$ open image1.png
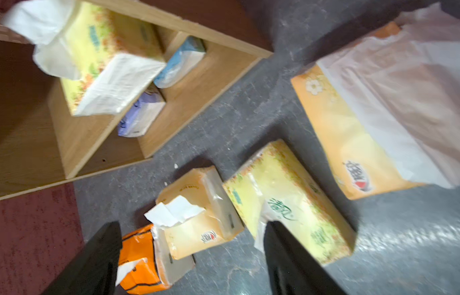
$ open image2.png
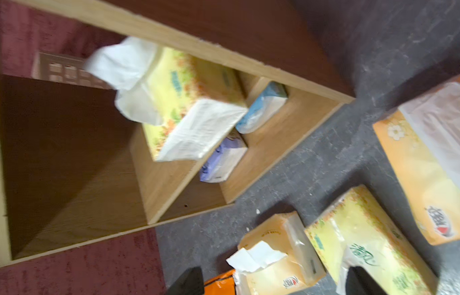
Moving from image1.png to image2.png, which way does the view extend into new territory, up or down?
up
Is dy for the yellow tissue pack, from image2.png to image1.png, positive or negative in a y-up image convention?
positive
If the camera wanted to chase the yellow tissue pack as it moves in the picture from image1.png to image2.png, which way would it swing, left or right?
right
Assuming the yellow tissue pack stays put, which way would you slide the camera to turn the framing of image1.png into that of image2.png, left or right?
left
